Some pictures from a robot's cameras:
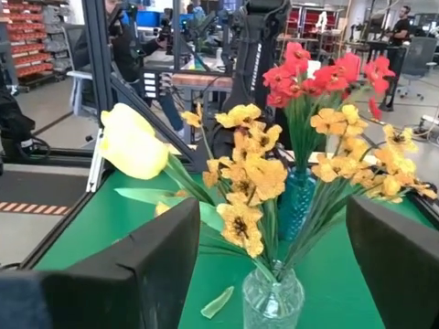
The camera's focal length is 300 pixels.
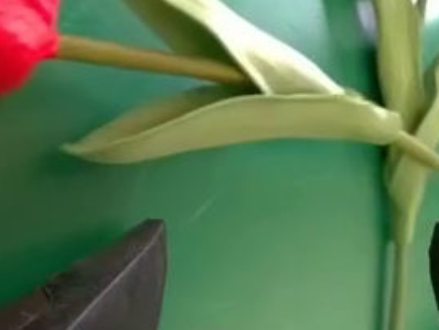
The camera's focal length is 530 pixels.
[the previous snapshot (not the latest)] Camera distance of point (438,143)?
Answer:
11.7 feet
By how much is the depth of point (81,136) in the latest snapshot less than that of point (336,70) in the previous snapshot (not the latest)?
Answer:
0.8 feet
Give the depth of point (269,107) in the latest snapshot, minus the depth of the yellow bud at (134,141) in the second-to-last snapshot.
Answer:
-0.3 feet
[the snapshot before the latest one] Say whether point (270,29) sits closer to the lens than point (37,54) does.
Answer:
Yes
